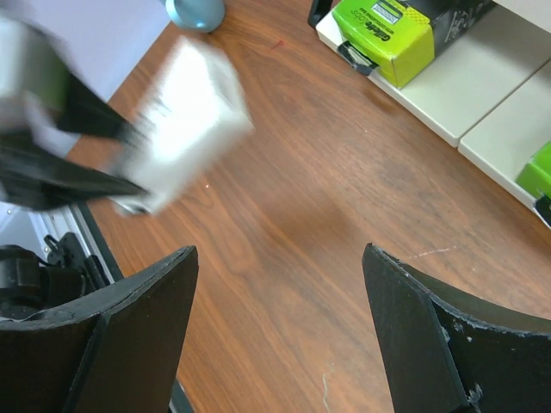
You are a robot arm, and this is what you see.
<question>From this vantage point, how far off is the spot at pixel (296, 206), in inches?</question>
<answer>16.3in</answer>
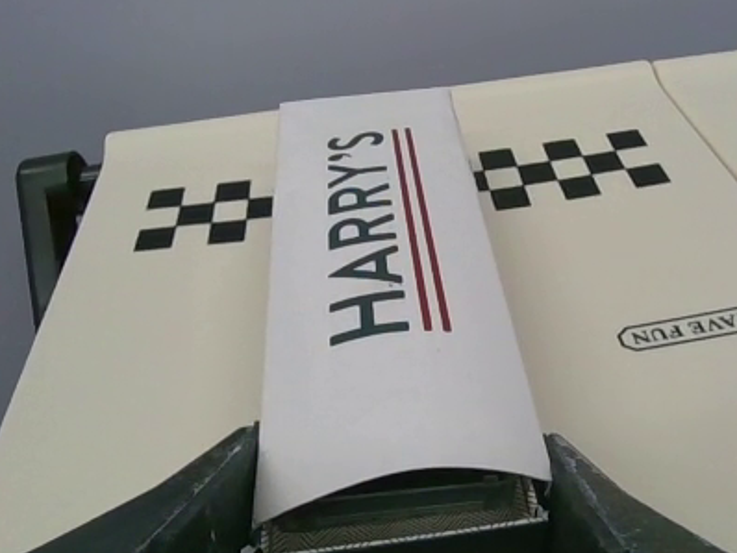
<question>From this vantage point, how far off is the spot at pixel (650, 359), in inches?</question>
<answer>7.1in</answer>
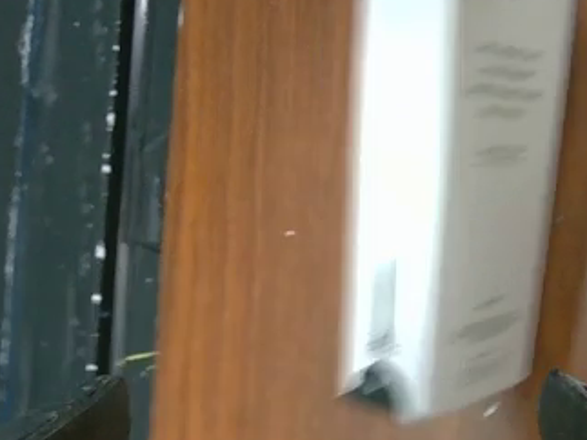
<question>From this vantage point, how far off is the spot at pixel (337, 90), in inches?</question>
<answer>12.0in</answer>
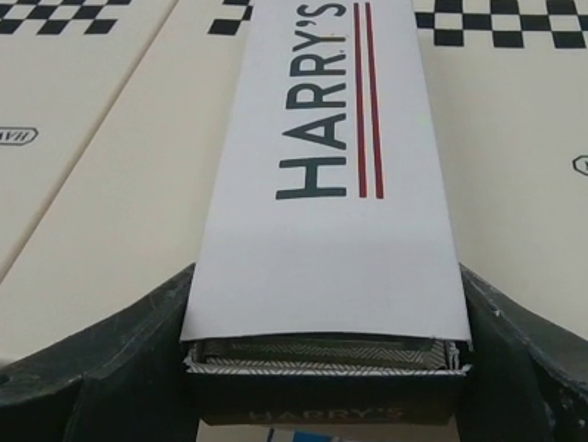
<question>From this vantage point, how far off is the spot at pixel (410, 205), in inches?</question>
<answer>5.2in</answer>
